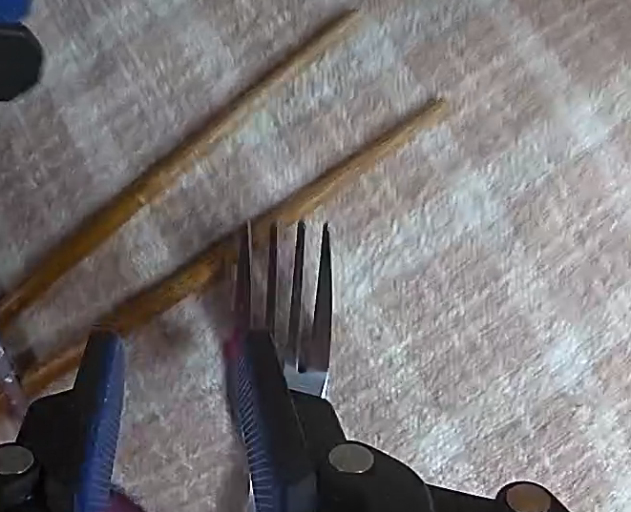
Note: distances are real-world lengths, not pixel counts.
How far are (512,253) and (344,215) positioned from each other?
0.04 meters

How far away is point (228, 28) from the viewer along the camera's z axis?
15.7 cm

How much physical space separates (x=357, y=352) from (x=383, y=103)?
0.212 feet

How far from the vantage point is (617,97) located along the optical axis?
149mm

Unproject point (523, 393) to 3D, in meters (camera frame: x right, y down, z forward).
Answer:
(0.055, 0.036, 0.144)

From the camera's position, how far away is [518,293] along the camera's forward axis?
0.479ft

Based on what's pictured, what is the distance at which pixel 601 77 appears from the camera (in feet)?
0.49

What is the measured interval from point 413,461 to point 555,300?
0.05 m

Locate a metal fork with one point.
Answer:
[291,303]

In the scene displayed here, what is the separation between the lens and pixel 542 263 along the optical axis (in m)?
0.15

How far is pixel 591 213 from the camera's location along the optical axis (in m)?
0.15

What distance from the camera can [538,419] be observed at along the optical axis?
143 millimetres

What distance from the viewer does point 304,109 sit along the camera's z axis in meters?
0.15

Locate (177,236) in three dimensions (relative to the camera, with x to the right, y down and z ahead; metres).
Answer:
(-0.036, -0.005, 0.152)

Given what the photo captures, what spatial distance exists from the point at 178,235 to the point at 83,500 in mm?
89
